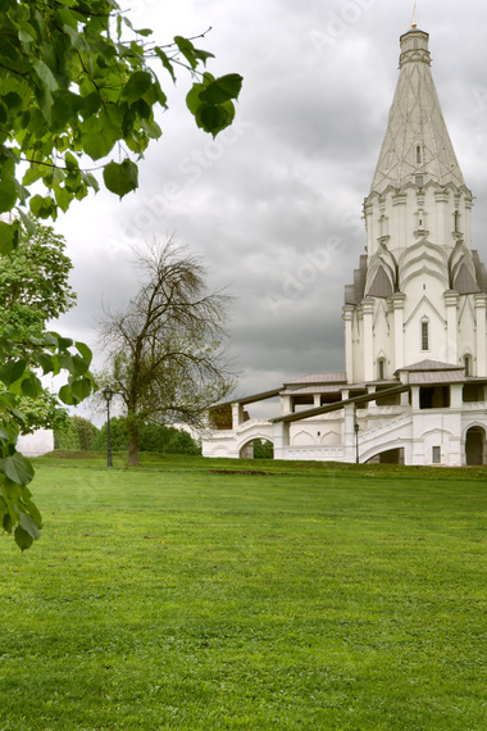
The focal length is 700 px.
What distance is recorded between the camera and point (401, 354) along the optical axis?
5742 cm

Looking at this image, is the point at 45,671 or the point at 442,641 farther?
the point at 442,641

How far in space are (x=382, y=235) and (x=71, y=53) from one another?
62090 millimetres

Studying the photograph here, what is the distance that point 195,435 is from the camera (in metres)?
44.4

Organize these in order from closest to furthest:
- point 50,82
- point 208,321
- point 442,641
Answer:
1. point 50,82
2. point 442,641
3. point 208,321

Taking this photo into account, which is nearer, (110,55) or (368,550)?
(110,55)

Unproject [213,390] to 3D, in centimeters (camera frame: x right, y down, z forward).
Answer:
(-144, 128, 3382)

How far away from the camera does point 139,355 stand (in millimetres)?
33403

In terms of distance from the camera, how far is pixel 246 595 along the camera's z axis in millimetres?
9448

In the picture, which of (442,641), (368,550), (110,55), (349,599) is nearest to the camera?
(110,55)

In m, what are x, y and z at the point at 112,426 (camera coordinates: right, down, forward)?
(-6.71, 3.19, 35.80)

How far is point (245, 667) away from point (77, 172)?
4.99 m

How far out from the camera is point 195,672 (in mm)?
6315

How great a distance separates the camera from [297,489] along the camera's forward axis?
2511 cm

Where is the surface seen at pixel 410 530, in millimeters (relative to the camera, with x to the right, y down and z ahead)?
(4010, 3958, 16427)

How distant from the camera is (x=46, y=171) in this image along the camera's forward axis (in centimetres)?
345

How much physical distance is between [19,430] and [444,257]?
60.5 m

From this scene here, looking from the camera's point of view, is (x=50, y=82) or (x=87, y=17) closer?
(x=50, y=82)

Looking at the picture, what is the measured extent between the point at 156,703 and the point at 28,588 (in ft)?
14.3

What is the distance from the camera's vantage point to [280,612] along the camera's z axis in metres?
8.63

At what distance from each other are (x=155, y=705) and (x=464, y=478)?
2973 centimetres

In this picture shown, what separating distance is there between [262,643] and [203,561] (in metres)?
4.55

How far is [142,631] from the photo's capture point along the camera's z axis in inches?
299
